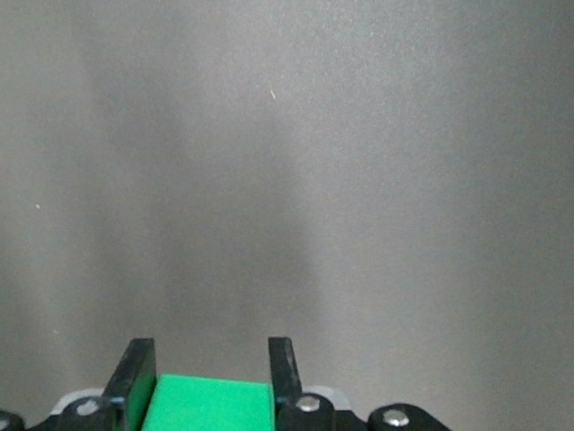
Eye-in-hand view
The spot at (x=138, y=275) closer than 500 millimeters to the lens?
yes
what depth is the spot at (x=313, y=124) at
The distance from the camera to the spot at (x=313, y=124) is 266 millimeters.
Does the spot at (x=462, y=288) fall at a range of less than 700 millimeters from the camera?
yes
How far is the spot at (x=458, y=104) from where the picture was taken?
The spot at (x=458, y=104) sits 266 millimeters from the camera.
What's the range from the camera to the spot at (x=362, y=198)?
The distance between the lens and the spot at (x=362, y=198) is 276 millimeters.
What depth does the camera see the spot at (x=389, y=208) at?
The scene depth at the spot at (x=389, y=208) is 278 millimeters.
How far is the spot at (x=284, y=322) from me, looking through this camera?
In this image, the depth of the spot at (x=284, y=322) is roughly 292 millimeters.
